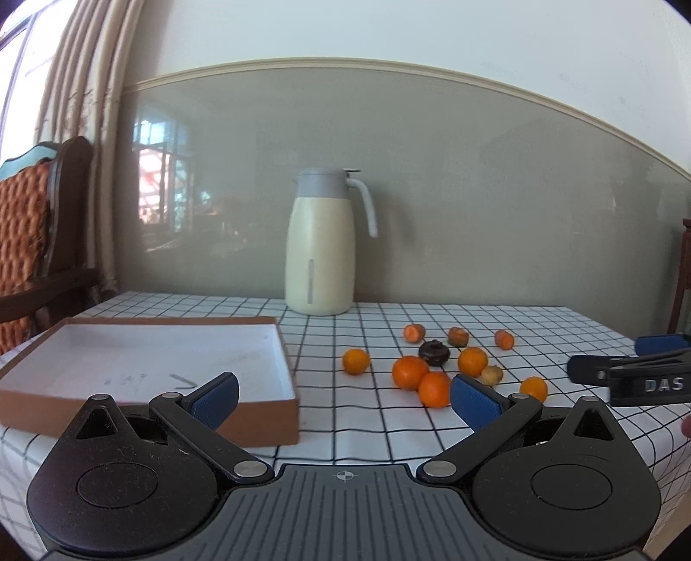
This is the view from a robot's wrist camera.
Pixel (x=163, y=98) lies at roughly 23.9 inches from the camera.
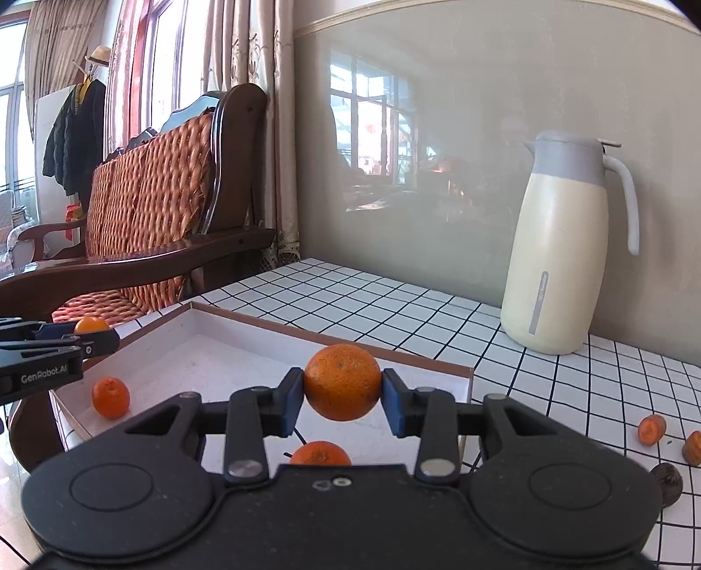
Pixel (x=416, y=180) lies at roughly 21.7 inches from the camera.
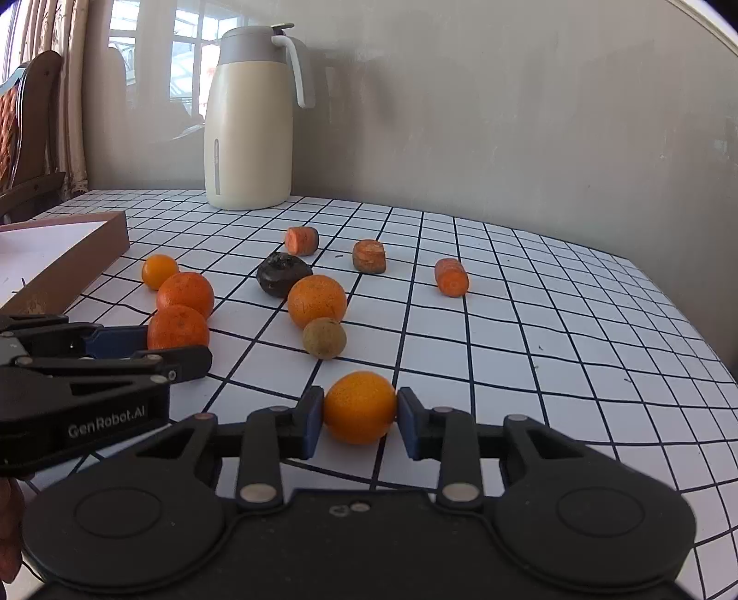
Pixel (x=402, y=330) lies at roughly 9.7 inches from the camera.
